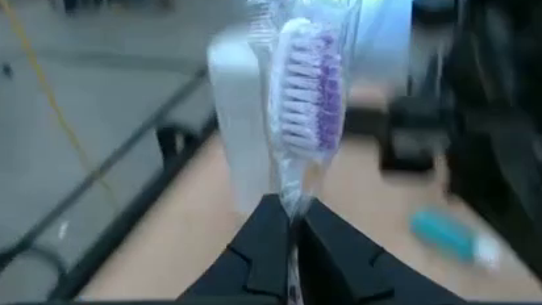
(1) Determine the distance from the surface at x=55, y=128 to the surface at x=215, y=4.
Solution: Approximately 202 centimeters.
(2) Distance of the surface at x=74, y=97 from camera < 400 centimeters?
Solution: Yes.
(3) Tell me the distance between the camera and the surface at x=418, y=292.
Solution: Approximately 6 centimeters.
